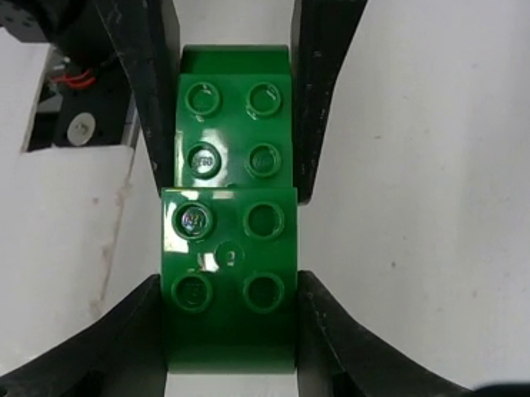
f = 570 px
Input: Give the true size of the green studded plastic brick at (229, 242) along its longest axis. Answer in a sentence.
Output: That's around 4.4 cm.
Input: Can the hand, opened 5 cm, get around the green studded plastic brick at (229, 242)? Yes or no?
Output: Yes
